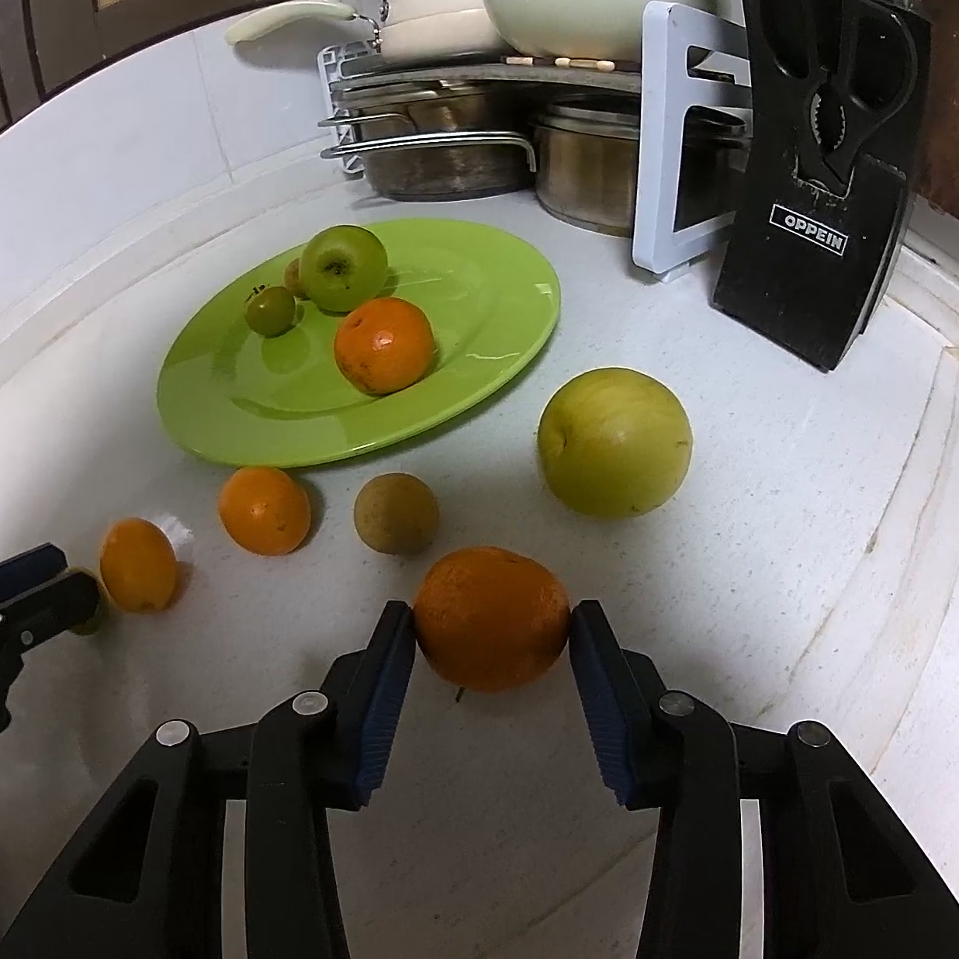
How far from the camera would you say the small brown fruit seen at (396, 514) is in inches? Number only.

5.8

Edge to edge, how wide is the small brown fruit seen at (396, 514) in inches? Number only.

1.1

Need depth of the yellow-green apple seen at (614, 441) from the camera. (Unit: inches) Number only.

5.3

What's the camera's distance to the orange seen at (491, 618) in inches? Number only.

4.2

Based on this photo, what's the distance between the black knife block seen at (823, 207) and the orange seen at (491, 618) in inches? Number only.

9.1

